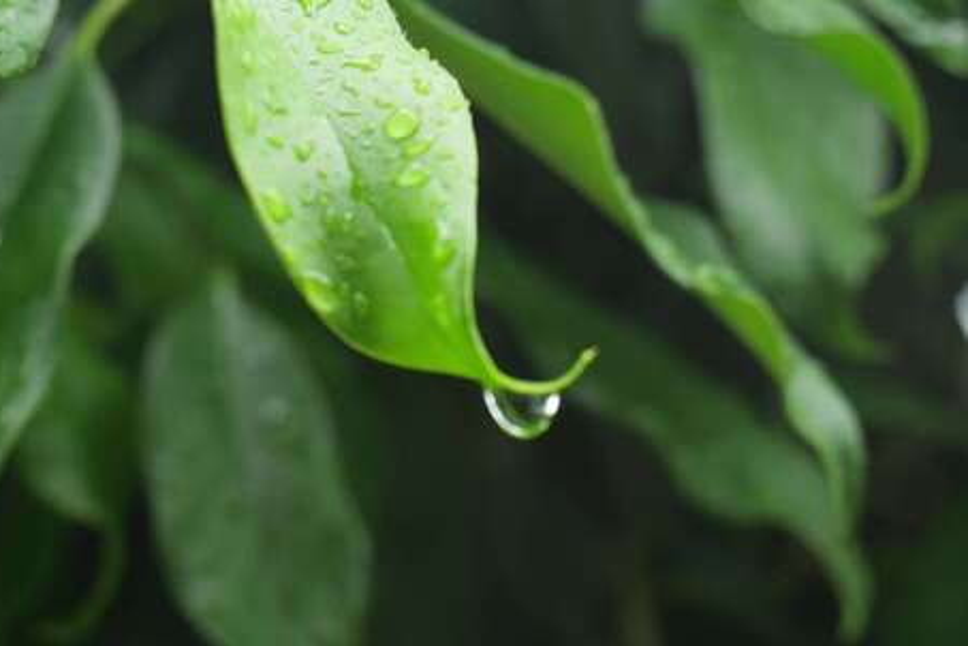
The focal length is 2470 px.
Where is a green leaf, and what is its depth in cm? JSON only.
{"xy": [689, 424], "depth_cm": 24.7}
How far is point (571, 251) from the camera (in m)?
0.28
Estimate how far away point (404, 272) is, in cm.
15.5
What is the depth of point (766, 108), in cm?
23.3
